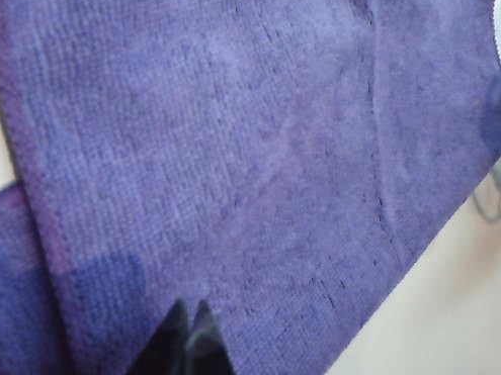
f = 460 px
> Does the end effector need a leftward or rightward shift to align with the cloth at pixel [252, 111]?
right
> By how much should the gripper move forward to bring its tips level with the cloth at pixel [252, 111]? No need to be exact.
approx. 8 centimeters
